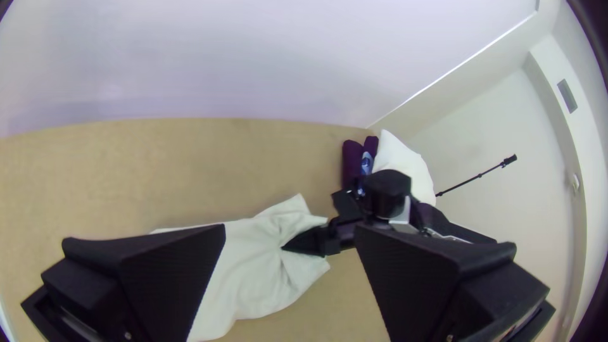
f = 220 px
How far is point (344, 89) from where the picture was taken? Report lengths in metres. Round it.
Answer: The distance from the camera to point (344, 89) is 0.73 metres.
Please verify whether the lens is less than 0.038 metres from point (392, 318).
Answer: no
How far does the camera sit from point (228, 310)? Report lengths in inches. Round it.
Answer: Point (228, 310) appears at a camera distance of 11 inches.
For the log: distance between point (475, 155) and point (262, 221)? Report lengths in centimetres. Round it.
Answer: The vector from point (475, 155) to point (262, 221) has a length of 194 centimetres.
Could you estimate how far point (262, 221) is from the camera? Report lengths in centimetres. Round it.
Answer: Relative to the camera, point (262, 221) sits at a depth of 38 centimetres.
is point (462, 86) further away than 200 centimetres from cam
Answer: no
